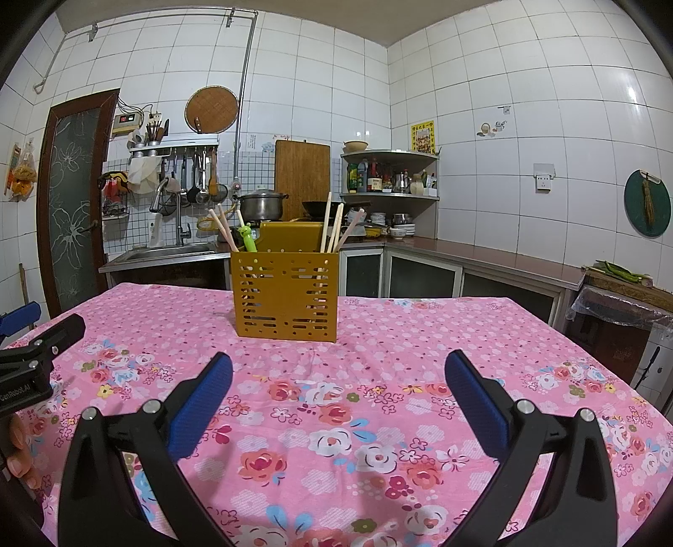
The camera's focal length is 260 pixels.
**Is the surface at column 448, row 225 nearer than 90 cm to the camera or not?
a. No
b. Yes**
a

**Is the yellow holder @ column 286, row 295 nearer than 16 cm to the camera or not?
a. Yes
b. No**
b

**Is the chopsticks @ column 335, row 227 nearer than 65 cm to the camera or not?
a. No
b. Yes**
b

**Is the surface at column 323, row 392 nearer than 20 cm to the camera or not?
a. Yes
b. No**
b

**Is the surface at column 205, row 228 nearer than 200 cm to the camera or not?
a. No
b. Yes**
b

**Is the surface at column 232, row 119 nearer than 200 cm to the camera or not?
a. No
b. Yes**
b

